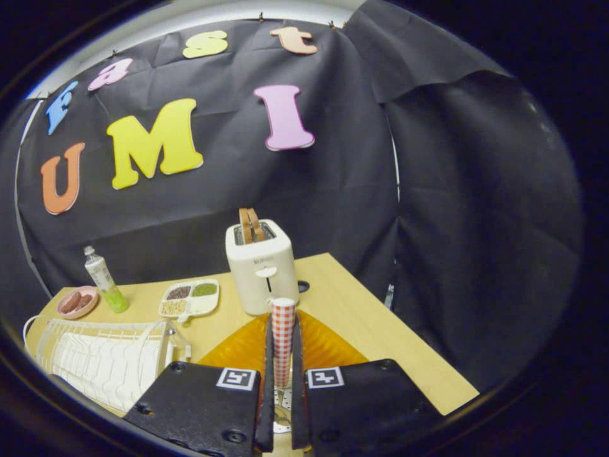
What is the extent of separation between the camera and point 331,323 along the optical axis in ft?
1.101

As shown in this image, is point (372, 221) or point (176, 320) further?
point (372, 221)

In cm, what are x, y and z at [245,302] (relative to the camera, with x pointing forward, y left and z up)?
(35.8, 11.1, -16.3)

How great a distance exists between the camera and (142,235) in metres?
0.521

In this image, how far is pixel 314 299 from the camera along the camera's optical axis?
0.426 m

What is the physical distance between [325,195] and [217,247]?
41.5 centimetres

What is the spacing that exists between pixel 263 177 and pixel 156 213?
378 mm

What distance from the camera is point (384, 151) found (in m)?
0.709

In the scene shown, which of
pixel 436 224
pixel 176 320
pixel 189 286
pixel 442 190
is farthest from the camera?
pixel 436 224

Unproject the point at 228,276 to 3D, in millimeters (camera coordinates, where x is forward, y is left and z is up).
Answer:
(561, 224, -163)

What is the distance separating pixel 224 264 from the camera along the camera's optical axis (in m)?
0.640

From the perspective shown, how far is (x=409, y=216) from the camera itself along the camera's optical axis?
73.7 centimetres

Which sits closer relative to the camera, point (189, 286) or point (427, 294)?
point (189, 286)

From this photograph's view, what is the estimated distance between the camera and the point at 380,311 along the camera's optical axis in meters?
0.350

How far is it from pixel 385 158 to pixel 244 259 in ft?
2.262

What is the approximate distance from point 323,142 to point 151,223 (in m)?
0.659

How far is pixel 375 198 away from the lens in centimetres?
75.2

